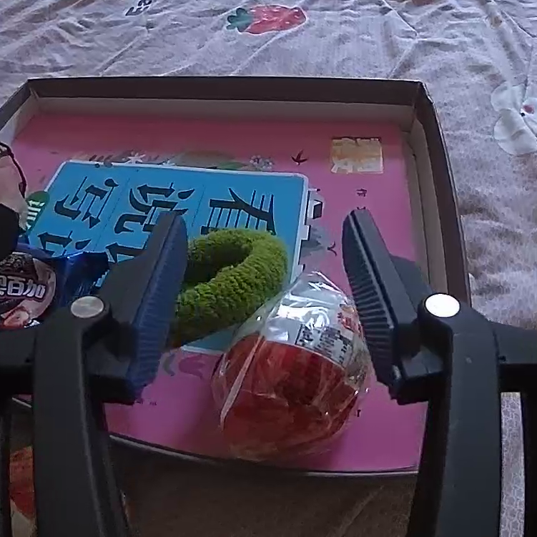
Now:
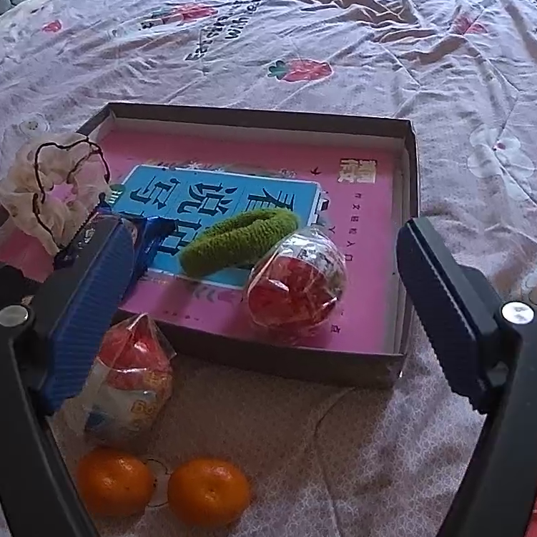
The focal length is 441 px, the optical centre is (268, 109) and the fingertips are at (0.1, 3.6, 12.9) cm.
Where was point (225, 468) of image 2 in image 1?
out of view
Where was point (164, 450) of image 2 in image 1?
out of view
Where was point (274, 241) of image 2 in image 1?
[255, 306]
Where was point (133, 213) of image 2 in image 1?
[58, 235]
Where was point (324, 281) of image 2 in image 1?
[342, 375]
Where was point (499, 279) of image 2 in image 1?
out of view
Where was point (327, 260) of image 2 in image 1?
[343, 339]
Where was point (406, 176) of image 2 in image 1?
[424, 161]
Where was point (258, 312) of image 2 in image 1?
[242, 441]
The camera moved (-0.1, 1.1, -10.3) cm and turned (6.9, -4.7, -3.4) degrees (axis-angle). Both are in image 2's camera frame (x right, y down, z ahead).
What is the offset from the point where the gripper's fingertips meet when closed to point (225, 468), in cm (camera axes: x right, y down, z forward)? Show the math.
In image 1: out of view, so can't triangulate
Estimated depth ≈ 15.2 cm
Right of the camera ≈ -2.0 cm
Down from the camera ≈ 16.5 cm
From the fingertips = (right, down, depth) − fingertips = (-2.0, 16.5, 15.2) − (0.1, 3.6, 12.9) = (-2.1, 12.9, 2.3) cm
If I closed now, would that point be between the fingertips? no
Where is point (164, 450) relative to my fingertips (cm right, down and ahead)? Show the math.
In image 1: out of view, so can't triangulate
Estimated depth ≈ 17.3 cm
Right of the camera ≈ -5.4 cm
Down from the camera ≈ 17.7 cm
From the fingertips = (right, down, depth) − fingertips = (-5.4, 17.7, 17.3) − (0.1, 3.6, 12.9) = (-5.5, 14.1, 4.4) cm
If I closed now, would that point be between the fingertips? no
